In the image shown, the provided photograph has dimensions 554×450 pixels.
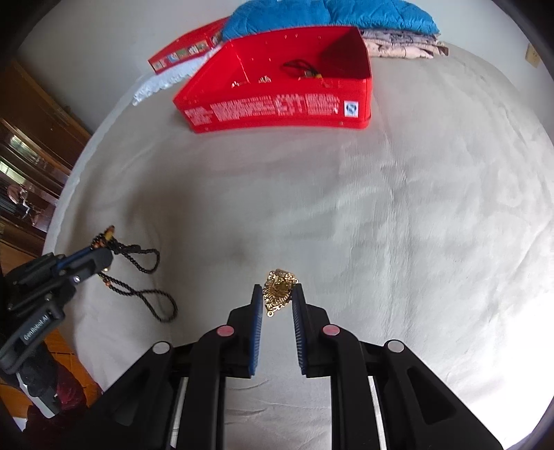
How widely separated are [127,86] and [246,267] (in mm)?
1196

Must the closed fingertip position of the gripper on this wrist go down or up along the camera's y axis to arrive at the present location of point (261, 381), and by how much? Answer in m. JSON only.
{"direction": "down", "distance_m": 0.087}

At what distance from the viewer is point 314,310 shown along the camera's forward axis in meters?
0.095

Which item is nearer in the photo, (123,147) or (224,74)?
(224,74)

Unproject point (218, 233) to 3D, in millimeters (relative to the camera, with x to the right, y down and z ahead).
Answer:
(-58, -2, 206)

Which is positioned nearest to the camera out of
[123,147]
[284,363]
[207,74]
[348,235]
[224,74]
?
[284,363]

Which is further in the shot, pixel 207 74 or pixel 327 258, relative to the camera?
pixel 207 74

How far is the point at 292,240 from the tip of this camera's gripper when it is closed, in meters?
0.066

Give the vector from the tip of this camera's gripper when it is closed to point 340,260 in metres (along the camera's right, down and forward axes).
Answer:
(0.051, -0.016, 0.041)

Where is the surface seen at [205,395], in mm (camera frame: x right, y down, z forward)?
(-20, 45, 45)

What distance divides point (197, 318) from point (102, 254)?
105mm

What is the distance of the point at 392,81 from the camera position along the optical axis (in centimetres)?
23.0

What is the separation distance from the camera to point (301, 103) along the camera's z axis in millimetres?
198

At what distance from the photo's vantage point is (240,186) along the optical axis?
21.9cm

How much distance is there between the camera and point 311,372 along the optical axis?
6.6 centimetres

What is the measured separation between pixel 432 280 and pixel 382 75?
317 millimetres

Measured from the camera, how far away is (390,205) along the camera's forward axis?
174 millimetres

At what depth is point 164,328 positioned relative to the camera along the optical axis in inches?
7.32

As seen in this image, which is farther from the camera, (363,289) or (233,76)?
(233,76)

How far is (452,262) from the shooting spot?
14.2 centimetres

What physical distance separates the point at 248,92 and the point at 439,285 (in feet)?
0.885

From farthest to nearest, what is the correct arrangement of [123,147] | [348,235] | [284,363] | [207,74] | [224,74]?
[123,147] > [224,74] > [207,74] > [348,235] > [284,363]

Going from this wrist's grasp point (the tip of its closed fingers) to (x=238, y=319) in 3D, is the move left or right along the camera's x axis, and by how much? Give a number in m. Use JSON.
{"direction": "left", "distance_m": 0.018}

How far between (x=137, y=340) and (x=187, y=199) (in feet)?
0.596

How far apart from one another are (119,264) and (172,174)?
146mm

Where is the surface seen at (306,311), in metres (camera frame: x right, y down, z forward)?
(0.013, 0.035, 0.093)

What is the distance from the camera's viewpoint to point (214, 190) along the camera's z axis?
226mm
